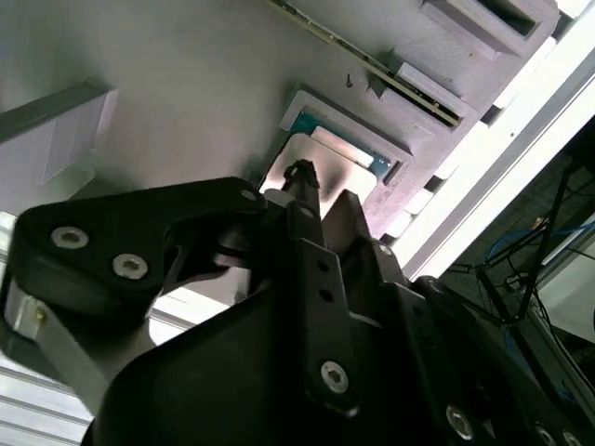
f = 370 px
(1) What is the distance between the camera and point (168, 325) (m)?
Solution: 0.245m
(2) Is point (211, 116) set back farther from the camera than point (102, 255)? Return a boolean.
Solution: true
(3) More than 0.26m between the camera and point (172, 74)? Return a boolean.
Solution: false
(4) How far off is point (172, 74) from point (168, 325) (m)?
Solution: 0.163m
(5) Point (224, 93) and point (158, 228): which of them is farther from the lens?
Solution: point (224, 93)
